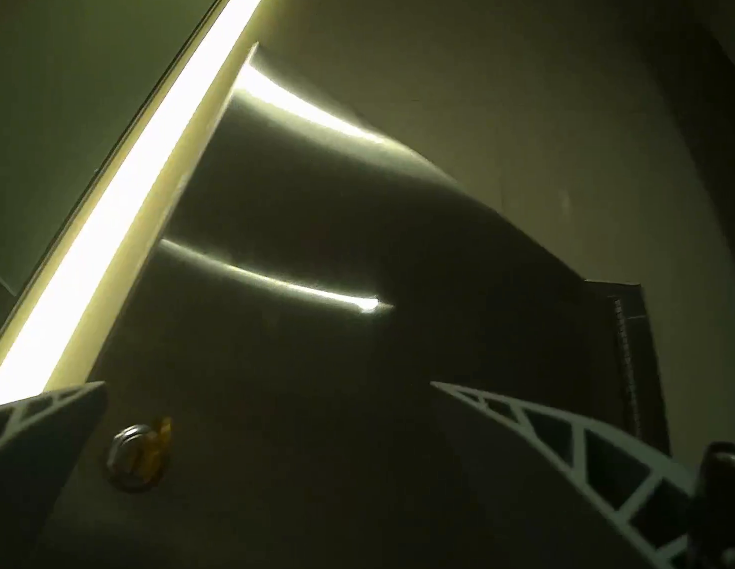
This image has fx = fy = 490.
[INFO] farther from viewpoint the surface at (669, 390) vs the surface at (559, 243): The surface at (559, 243)
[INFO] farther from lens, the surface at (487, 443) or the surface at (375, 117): The surface at (375, 117)
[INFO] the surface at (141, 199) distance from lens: 592 millimeters
